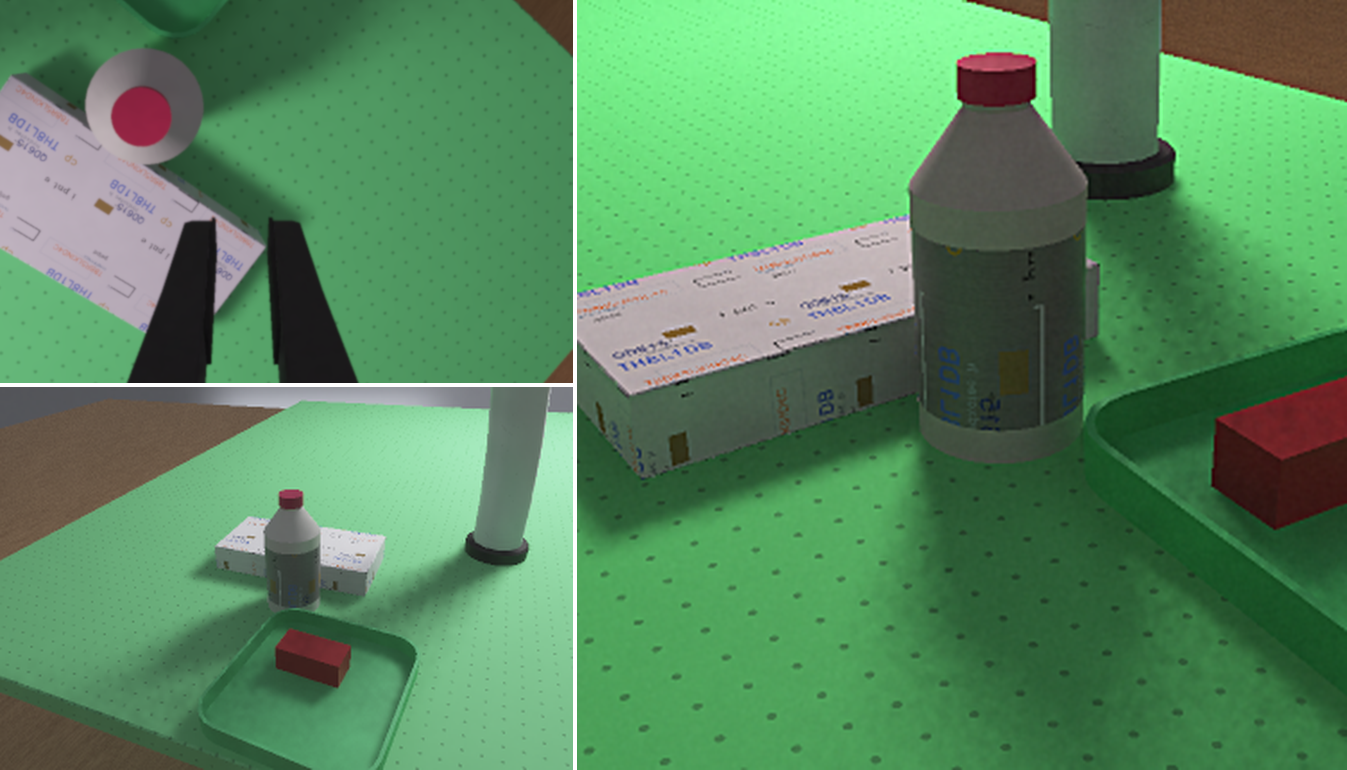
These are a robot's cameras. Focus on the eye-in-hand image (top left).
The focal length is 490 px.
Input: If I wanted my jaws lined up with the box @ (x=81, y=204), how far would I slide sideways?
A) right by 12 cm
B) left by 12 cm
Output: B
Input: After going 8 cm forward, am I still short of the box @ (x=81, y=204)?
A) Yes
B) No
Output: A
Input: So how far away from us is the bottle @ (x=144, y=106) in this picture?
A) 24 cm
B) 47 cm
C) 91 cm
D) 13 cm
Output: A
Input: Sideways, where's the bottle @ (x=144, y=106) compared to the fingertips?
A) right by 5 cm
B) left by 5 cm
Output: B
